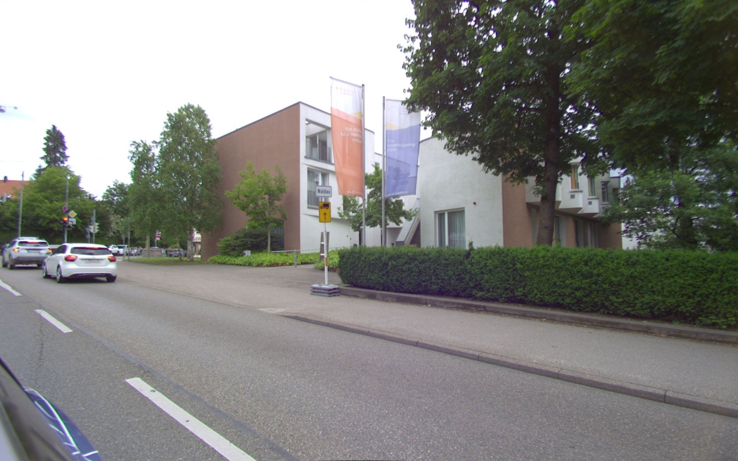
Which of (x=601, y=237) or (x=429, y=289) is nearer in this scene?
(x=429, y=289)

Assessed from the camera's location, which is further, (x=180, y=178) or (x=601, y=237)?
(x=601, y=237)

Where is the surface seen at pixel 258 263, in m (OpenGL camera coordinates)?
(-5.90, -1.87, -21.58)

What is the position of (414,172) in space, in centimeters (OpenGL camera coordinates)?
(195, 211, -1466)

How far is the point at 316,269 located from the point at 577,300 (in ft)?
41.5

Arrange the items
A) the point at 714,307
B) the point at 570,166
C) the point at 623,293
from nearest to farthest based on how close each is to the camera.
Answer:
the point at 714,307, the point at 623,293, the point at 570,166

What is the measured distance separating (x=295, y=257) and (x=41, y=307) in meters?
12.5

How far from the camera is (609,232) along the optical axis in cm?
3509

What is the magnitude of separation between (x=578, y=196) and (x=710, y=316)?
18072 millimetres

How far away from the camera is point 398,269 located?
10125 mm

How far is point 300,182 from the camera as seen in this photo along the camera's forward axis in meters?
24.1

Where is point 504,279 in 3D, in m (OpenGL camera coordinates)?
(3.08, -1.07, -8.36)

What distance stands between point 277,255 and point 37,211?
149 feet

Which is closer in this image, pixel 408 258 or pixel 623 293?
pixel 623 293

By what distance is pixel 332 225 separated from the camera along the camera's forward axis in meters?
27.2

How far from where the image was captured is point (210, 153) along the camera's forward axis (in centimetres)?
2924

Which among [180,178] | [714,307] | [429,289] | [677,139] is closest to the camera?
[714,307]

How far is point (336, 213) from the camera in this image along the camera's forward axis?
2723 cm

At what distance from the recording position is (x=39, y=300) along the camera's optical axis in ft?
30.3

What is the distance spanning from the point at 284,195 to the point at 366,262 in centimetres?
1560

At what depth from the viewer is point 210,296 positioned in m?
11.0

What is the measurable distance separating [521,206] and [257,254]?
1537cm

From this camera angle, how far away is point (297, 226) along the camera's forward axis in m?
24.2
